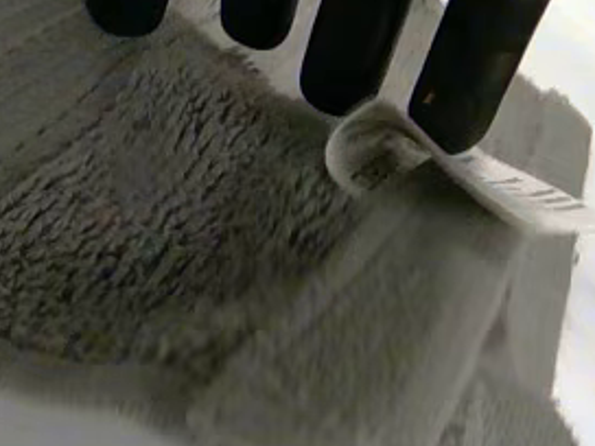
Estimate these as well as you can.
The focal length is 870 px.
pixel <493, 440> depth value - 16 cm.
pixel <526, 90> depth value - 31 cm.
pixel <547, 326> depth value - 20 cm.
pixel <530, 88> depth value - 31 cm.
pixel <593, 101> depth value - 34 cm.
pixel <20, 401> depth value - 11 cm.
